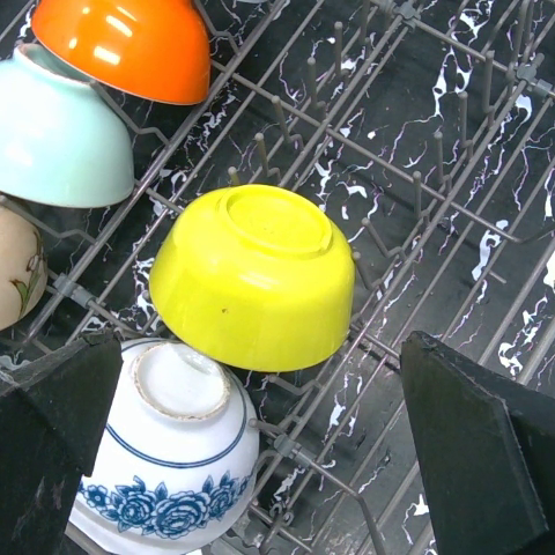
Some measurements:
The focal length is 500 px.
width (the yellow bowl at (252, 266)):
3.9 inches
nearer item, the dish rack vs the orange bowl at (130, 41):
the orange bowl
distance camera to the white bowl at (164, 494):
8.5 inches
